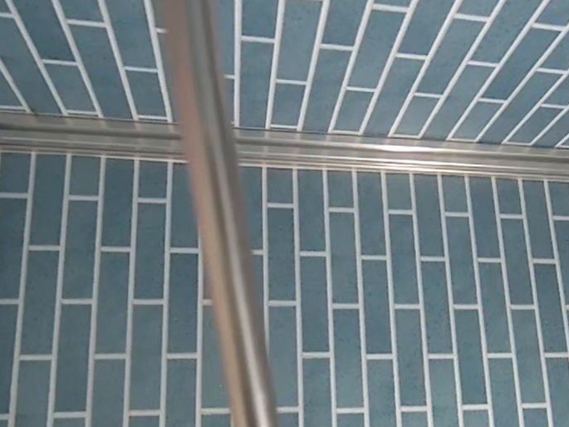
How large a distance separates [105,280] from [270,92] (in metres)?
0.29

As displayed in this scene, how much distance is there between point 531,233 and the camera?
0.76m

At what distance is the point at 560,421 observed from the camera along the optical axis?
67.1 cm

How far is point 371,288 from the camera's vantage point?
2.356ft

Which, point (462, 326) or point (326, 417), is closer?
point (326, 417)

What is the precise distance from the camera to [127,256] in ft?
2.34

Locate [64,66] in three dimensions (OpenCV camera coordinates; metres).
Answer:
(-0.229, -0.136, 0.653)

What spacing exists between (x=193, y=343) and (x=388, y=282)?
0.26 m

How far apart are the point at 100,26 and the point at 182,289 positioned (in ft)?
0.92

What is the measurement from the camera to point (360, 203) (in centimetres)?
75.9

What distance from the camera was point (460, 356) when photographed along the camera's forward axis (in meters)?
0.69

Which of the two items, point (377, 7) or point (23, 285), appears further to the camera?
point (23, 285)

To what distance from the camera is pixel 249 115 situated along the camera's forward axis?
72.6cm

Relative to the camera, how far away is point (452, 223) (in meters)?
0.76

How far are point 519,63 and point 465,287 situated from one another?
26.6cm

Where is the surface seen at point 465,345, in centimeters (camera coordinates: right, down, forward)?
(24.0, 16.5, 70.0)

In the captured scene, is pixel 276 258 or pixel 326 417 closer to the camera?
pixel 326 417
